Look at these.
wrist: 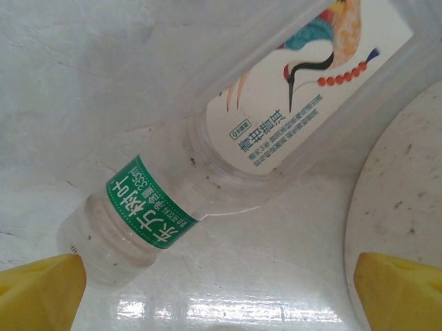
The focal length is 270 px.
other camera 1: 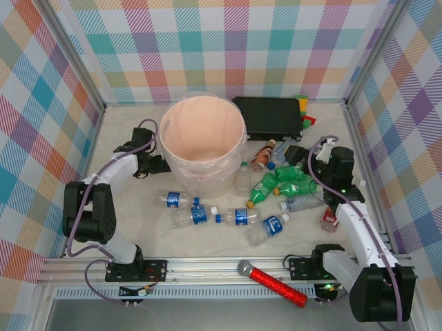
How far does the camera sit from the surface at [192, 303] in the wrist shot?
The camera is separated from the surface at [192, 303] in the wrist shot by 6.0 in.
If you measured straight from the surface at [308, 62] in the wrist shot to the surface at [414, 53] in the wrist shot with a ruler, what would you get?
As the crow flies, the surface at [308, 62] in the wrist shot to the surface at [414, 53] in the wrist shot is 4.2 in.
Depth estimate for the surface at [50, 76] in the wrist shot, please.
Relative to the camera, the surface at [50, 76] in the wrist shot sits at a depth of 5.4 in.
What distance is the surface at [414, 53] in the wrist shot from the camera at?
The camera is separated from the surface at [414, 53] in the wrist shot by 6.0 in.
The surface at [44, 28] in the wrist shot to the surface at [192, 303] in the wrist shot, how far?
A string stretched from the surface at [44, 28] in the wrist shot to the surface at [192, 303] in the wrist shot would measure 6.5 in.
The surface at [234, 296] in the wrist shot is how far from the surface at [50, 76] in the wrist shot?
Straight-line distance, the surface at [50, 76] in the wrist shot to the surface at [234, 296] in the wrist shot: 6.1 in.
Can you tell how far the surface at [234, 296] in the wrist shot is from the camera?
The distance between the lens and the surface at [234, 296] in the wrist shot is 6.0 in.
